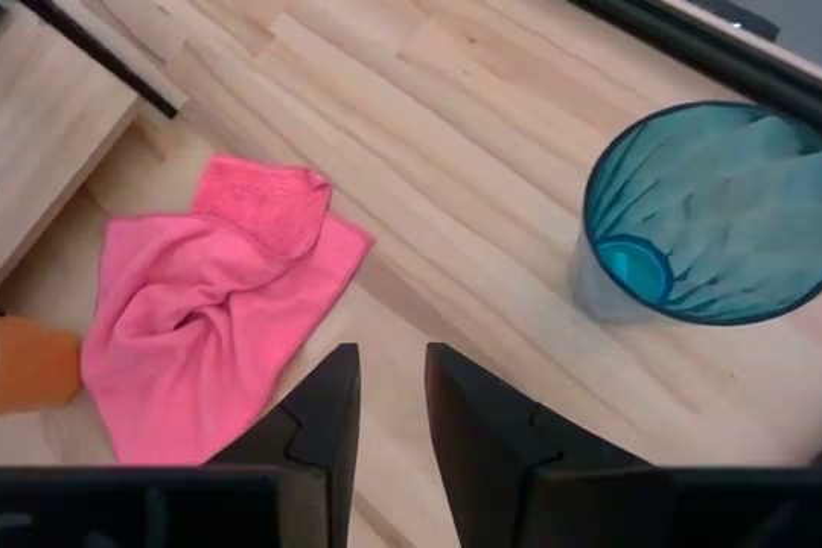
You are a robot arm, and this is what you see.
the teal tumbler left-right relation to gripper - Right
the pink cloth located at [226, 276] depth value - 39.9 cm
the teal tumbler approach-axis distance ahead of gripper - 16.8 cm
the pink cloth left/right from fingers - Left by 11.3 cm
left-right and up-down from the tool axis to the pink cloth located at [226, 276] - Left by 11.3 cm and down by 8.3 cm
